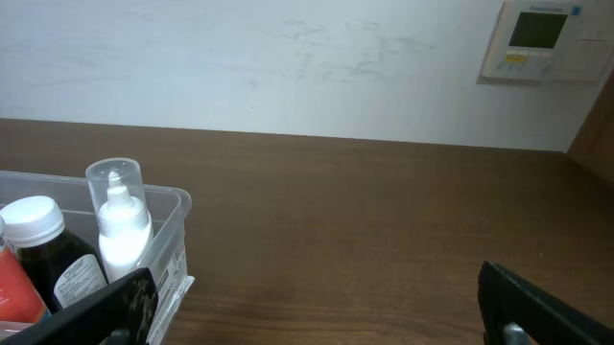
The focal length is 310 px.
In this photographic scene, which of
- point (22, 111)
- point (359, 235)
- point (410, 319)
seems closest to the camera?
point (410, 319)

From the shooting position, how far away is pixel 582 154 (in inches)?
23.65

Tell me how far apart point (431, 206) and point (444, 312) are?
178mm

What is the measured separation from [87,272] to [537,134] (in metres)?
0.753

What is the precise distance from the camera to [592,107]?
1.922 ft

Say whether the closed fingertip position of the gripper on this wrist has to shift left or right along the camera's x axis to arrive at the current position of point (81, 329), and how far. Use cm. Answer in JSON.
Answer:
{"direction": "left", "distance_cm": 4.5}

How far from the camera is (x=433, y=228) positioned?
39.4 cm

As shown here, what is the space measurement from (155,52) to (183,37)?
0.194 ft

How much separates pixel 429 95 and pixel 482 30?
0.431 feet

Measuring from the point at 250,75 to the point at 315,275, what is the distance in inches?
15.43

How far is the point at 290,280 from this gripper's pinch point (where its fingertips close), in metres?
0.227

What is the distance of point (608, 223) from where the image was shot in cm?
42.8

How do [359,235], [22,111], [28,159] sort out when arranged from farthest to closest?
[22,111] > [28,159] > [359,235]

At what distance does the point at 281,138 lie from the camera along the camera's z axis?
0.605m

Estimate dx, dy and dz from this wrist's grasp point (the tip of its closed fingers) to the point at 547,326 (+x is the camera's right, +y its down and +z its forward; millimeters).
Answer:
(49, -4, -33)

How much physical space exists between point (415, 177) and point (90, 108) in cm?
61.8

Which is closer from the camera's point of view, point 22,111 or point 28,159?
point 28,159

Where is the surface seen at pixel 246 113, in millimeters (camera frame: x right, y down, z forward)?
(-112, -112, 603)

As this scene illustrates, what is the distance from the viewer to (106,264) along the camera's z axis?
0.194 m

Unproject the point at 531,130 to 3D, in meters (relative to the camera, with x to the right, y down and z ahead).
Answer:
(0.451, -0.081, 0.613)

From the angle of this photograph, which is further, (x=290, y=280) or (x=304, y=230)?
(x=304, y=230)

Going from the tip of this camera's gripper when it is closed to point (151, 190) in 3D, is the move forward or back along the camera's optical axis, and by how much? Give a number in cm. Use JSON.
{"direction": "forward", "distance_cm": 16.0}

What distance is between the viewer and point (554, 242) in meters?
0.385

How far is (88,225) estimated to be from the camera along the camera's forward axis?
0.911ft

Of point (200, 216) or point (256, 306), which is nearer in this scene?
point (256, 306)

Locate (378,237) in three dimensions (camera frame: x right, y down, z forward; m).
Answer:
(0.089, 0.079, 0.372)

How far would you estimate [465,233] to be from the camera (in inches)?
15.38
